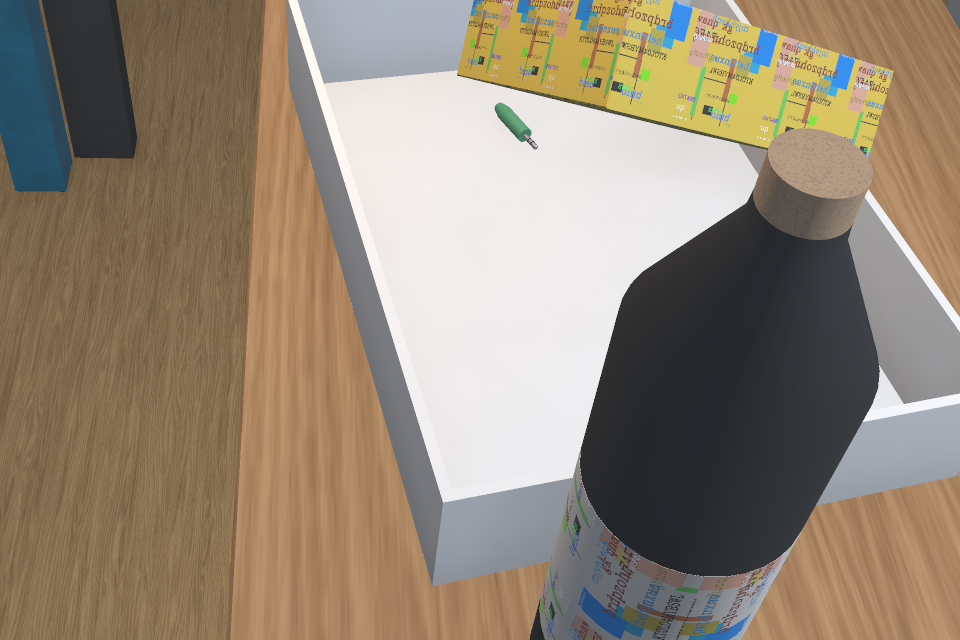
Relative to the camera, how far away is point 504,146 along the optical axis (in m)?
0.804

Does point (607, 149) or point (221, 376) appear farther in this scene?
point (221, 376)

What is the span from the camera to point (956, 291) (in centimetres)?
75.7

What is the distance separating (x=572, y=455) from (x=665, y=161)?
260 millimetres

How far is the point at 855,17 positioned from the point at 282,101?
1.537 feet

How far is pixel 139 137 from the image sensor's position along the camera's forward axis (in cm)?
217.7

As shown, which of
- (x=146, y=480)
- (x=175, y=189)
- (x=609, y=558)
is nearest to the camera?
(x=609, y=558)

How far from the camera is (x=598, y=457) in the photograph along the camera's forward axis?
42.2 centimetres

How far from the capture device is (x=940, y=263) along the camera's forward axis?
2.535 feet

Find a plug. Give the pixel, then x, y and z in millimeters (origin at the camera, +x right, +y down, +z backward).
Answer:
(514, 124), at (23, -133, -806)

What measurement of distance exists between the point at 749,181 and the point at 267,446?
0.379 m

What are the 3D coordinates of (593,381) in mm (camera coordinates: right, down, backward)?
(64, 35, -675)

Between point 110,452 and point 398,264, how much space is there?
113.4cm

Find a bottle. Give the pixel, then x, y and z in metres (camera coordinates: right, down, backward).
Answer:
(719, 411), at (0.073, 0.028, -0.364)

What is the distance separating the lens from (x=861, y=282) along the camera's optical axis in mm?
710

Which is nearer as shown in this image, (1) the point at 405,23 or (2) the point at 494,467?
(2) the point at 494,467

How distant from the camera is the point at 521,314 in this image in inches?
27.72

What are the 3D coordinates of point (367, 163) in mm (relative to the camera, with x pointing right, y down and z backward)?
(-74, -103, -780)

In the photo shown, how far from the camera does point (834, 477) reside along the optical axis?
61.8 cm
